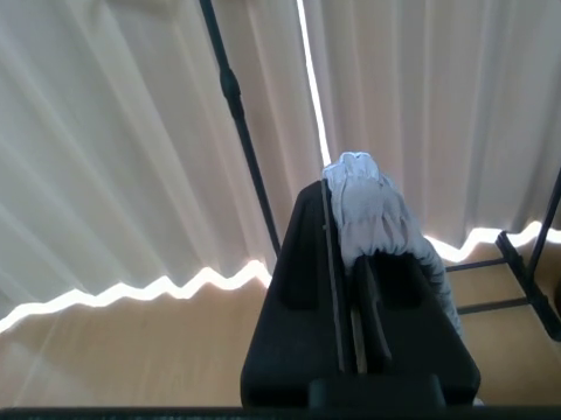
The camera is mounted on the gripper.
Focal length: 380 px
Estimate depth: the spot at column 559, row 141.
1: 39.4 inches 2: 26.6 inches
Answer: 1
Estimate depth: the spot at column 554, row 197.
1: 56.6 inches 2: 22.9 inches 3: 14.5 inches 4: 36.0 inches
Answer: 4
Estimate depth: the spot at column 46, row 92.
1: 35.6 inches 2: 22.1 inches
Answer: 1
Estimate depth: the spot at column 146, row 223.
1: 23.9 inches 2: 47.3 inches
Answer: 2
